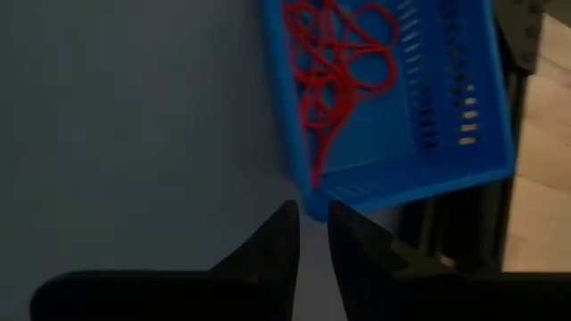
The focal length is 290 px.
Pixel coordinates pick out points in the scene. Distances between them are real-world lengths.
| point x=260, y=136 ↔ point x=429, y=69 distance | 11.5 centimetres. |
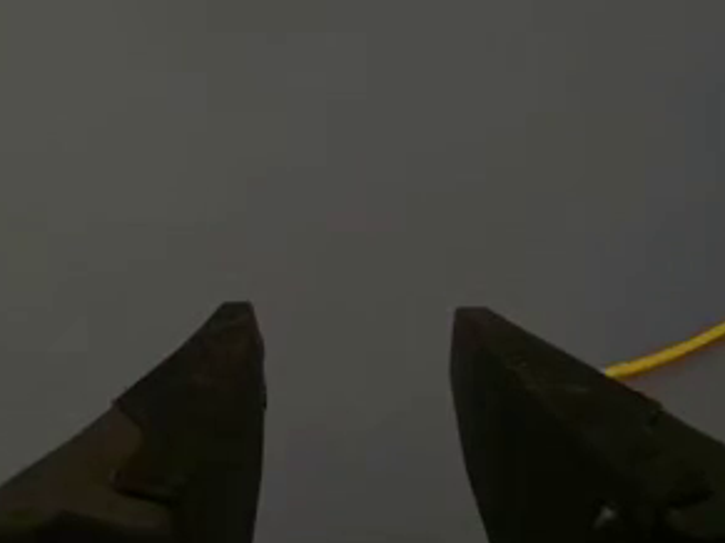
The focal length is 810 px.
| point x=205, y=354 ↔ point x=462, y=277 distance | 10.3 centimetres. |
